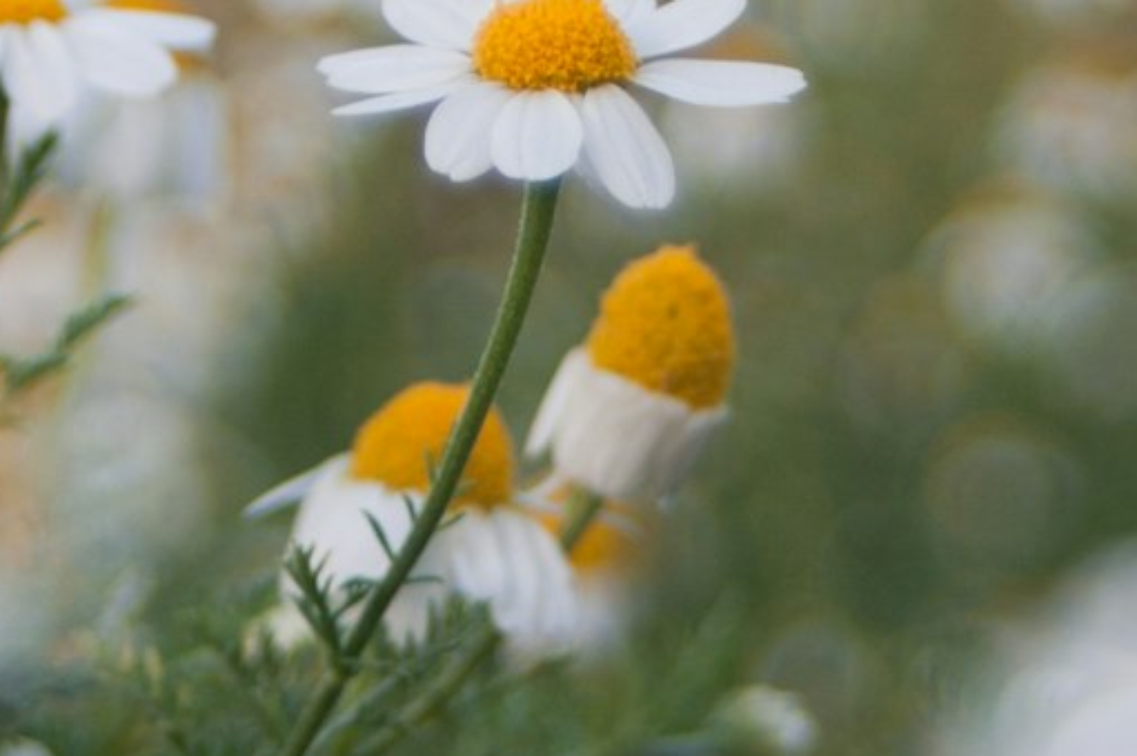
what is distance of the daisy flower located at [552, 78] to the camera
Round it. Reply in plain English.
It's about 25cm away.
